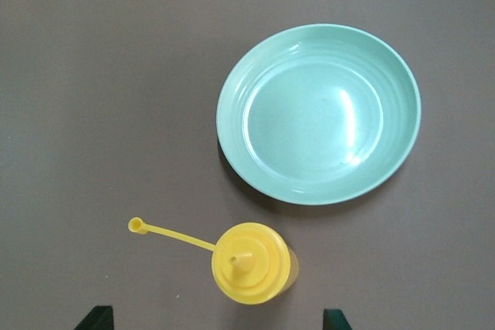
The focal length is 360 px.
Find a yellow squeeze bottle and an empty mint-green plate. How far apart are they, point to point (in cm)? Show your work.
Yellow squeeze bottle: at (250, 262), depth ≈ 19.7 cm
Empty mint-green plate: at (319, 112), depth ≈ 37.4 cm
Offset in the image plane ≈ 14.1 cm
Depth offset = 37.4 - 19.7 = 17.7 cm
Total distance = sqrt(offset in the image plane^2 + depth offset^2) = sqrt(14.1^2 + 17.7^2) = 22.6 cm
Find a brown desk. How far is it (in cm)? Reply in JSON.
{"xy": [58, 103], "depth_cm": 45.4}
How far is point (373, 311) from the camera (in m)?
0.32
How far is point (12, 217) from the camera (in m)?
0.42
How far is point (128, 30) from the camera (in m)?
0.47
